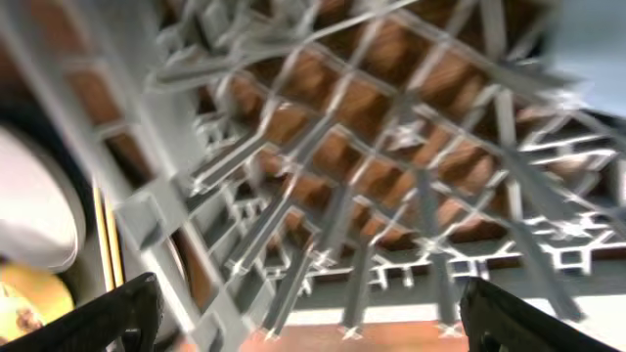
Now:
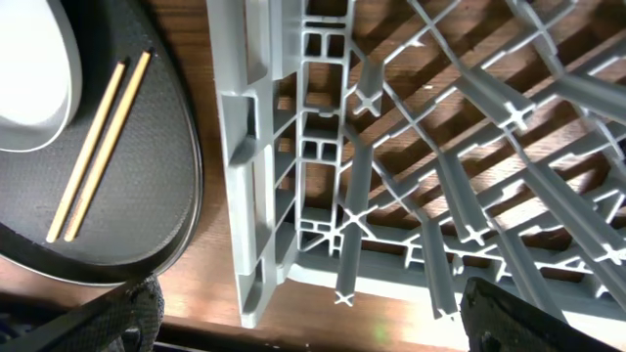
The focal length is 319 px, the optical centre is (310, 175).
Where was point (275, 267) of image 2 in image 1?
[239, 316]
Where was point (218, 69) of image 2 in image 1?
[104, 193]
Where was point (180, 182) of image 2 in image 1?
hidden
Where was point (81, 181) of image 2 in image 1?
[114, 281]
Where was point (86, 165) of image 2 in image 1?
[113, 268]
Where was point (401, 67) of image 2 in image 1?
[284, 126]
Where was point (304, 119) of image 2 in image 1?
[233, 189]
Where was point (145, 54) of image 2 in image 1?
hidden
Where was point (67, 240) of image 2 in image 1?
hidden
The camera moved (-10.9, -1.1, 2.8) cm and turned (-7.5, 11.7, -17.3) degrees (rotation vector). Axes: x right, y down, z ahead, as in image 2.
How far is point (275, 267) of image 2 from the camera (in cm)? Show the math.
Match in image 1: (239, 316)
Lens distortion: small
Corrected for the turn = (239, 316) rotated by (7.5, -11.7, 17.3) degrees = (137, 240)
Shift in x = 137 - 275 = -138 px
Pixels from centre = 137 - 310 = -173 px
Depth = (focal length · move right - pixels from centre · move ahead) / shift = (319 · (-10.9) - (-173) · 2.8) / (-138) = (-3477.1 - (-484.4)) / (-138) = -2992.7 / (-138) = 21.7 cm
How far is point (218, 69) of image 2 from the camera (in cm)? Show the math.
Match in image 1: (104, 193)
Lens distortion: small
Corrected for the turn = (104, 193) rotated by (7.5, -11.7, 17.3) degrees = (4, 66)
Shift in x = 4 - 218 = -214 px
Pixels from centre = 4 - 310 = -306 px
Depth = (focal length · move right - pixels from centre · move ahead) / shift = (319 · (-10.9) - (-306) · 2.8) / (-214) = (-3477.1 - (-856.8)) / (-214) = -2620.3 / (-214) = 12.2 cm
